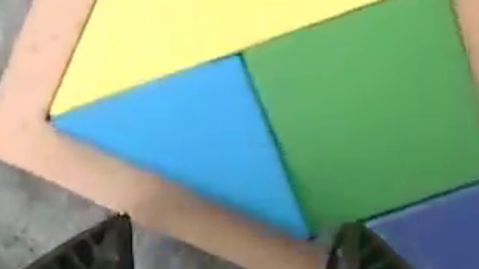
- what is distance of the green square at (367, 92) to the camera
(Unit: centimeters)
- Depth: 12.2 cm.
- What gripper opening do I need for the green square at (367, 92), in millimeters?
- Close to 34 mm.
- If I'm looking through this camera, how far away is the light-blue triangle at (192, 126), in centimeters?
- I'd say 12.4 cm.
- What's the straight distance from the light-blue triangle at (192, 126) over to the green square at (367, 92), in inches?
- Around 1.2 in, point to point.
